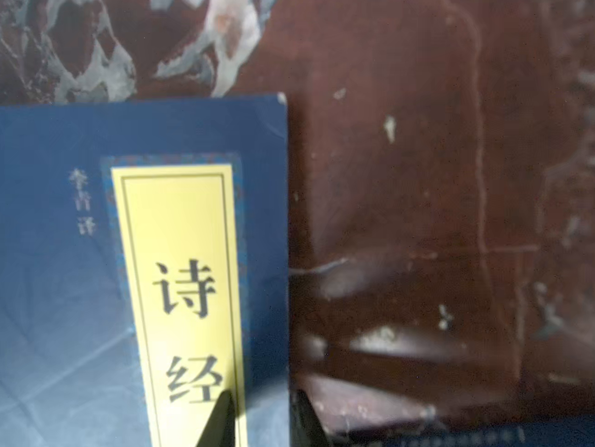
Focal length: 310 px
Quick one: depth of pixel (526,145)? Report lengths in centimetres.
6.4 centimetres
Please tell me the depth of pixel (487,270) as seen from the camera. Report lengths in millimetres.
73 millimetres
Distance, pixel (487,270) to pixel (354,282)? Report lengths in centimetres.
3.0 centimetres
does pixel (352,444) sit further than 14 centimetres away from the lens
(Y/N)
N
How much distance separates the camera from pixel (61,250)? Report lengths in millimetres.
76 millimetres
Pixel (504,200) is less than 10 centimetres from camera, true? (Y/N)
Y
